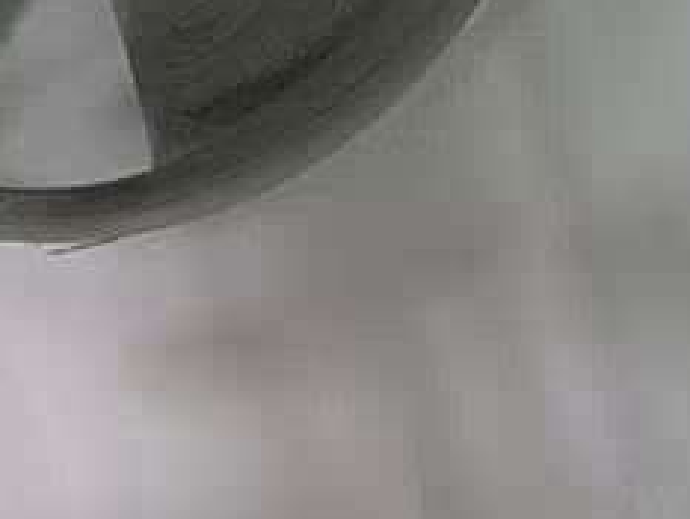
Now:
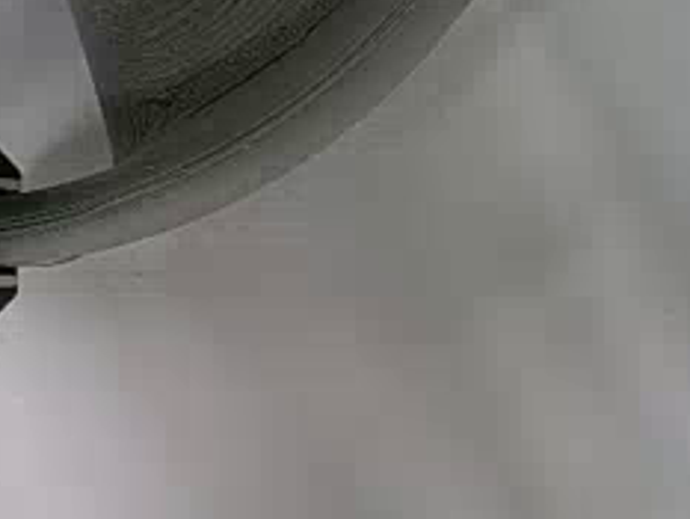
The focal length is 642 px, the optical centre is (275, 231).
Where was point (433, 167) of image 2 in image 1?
[418, 205]
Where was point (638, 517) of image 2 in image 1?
[533, 516]
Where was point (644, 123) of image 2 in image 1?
[600, 198]
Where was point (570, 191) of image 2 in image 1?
[528, 244]
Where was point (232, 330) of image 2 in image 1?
[228, 313]
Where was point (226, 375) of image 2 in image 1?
[217, 348]
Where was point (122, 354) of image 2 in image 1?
[134, 317]
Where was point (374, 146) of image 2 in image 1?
[372, 180]
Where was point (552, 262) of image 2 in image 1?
[502, 301]
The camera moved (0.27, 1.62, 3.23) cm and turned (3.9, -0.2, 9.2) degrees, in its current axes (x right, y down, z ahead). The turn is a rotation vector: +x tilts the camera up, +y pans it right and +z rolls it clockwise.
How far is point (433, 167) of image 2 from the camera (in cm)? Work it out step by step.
Same point in image 1: (418, 205)
Lens distortion: small
With the camera's turn undone = (418, 205) rotated by (-3.9, 0.2, -9.2) degrees = (418, 226)
Shift in y = 226 - 167 = 59 px
Pixels from centre = 226 - 231 = -5 px
Depth = (focal length · move down - pixels from centre · move ahead) / shift = (642 · 1.62 - (-5) · 3.23) / 59 = (1040.04 - (-16.15)) / 59 = 1056.19 / 59 = 17.9 cm
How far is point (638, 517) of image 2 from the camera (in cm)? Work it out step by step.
Same point in image 1: (533, 516)
Lens distortion: small
With the camera's turn undone = (533, 516) rotated by (-3.9, 0.2, -9.2) degrees = (591, 523)
Shift in x = 591 - 638 = -47 px
Pixels from centre = 591 - 275 = 316 px
Depth = (focal length · move right - pixels from centre · move ahead) / shift = (642 · 0.27 - 316 · 3.23) / (-47) = (173.34 - 1020.68) / (-47) = -847.34 / (-47) = 18.0 cm
